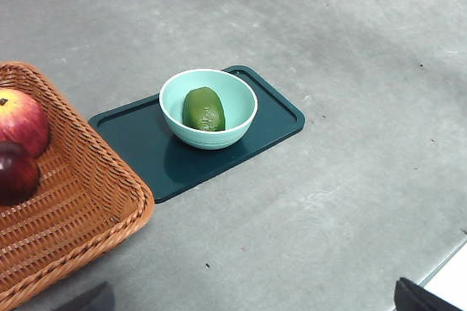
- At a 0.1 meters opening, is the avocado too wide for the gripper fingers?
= No.
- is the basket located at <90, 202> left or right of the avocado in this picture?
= left
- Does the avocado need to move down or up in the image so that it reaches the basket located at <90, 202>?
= down
